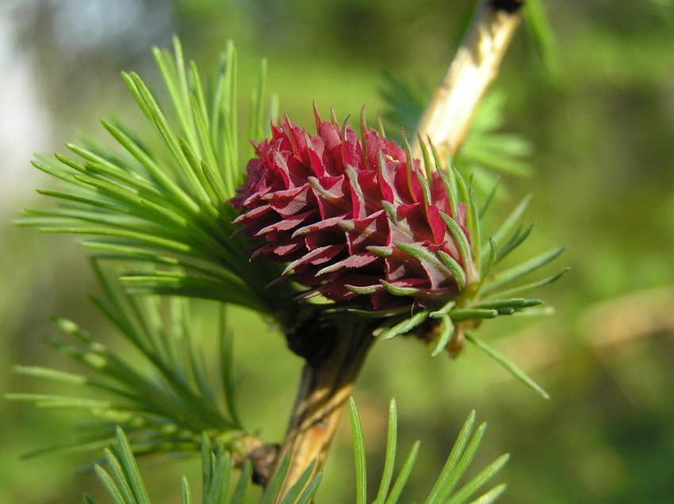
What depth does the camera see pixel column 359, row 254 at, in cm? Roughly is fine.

5

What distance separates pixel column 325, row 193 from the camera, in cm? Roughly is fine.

5

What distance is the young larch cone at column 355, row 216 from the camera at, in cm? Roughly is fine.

5

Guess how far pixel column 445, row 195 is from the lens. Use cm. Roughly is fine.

6

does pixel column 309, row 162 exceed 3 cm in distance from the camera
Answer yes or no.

Yes

